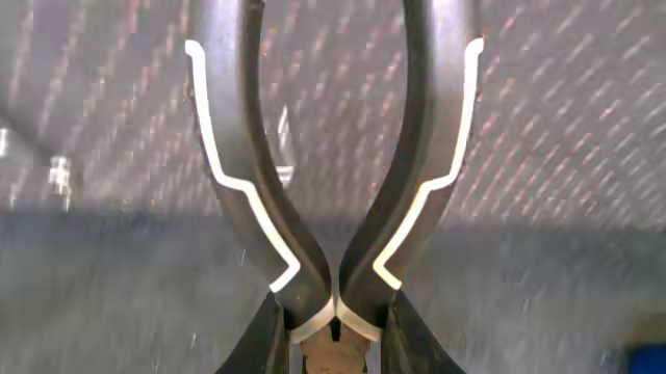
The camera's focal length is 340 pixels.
The point at (98, 305) is how far from the camera?
=> 0.263 metres
For this image, determine the depth of the point at (132, 198).
=> 0.307 metres
What is the depth separation between the point at (141, 70) and the point at (443, 318), the farther of the two?
=> 0.062 metres
dist the point at (212, 213) to the point at (185, 124)?
=> 0.095 metres
What's the range from the camera to the point at (185, 124)?
=> 0.232 metres
dist the point at (132, 198) to the point at (141, 70)?
=> 0.153 metres
i need the depth for the point at (105, 207)
=> 0.303 metres
